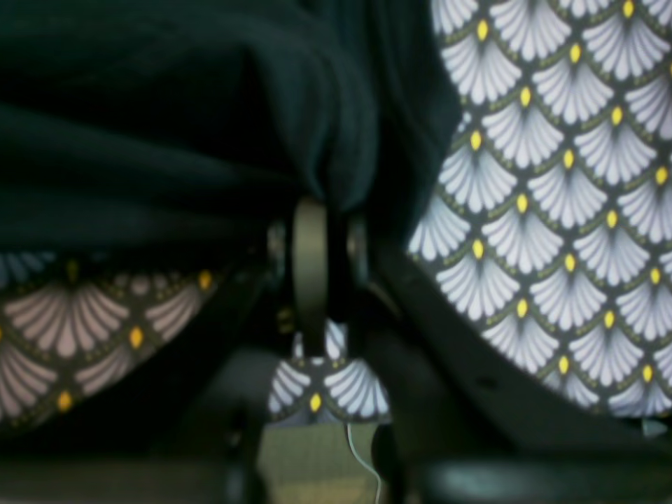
Work out which of the spot at pixel (127, 316) and the spot at pixel (489, 337) is closer to the camera. Tell me briefly.

It looks like the spot at pixel (127, 316) is nearer.

Guess how far the spot at pixel (315, 327) is from the lens. Answer in centimetres. Tell me briefly.

About 9.9cm from the camera.

camera distance: the spot at pixel (602, 113) less than the spot at pixel (317, 219)?

No

How far into the scene is the spot at pixel (497, 180), counting from the camera? Answer in centimetres. Tell me briefly.

Estimated at 14.0cm.

I want to know how far the spot at pixel (127, 316) is from the spot at pixel (568, 208). Answer in centimetres. Tell me briefly.

About 15.8cm.

Depth of the spot at pixel (568, 208) from the viewer? Answer in centimetres. Tell me briefly.

14.5cm, roughly.

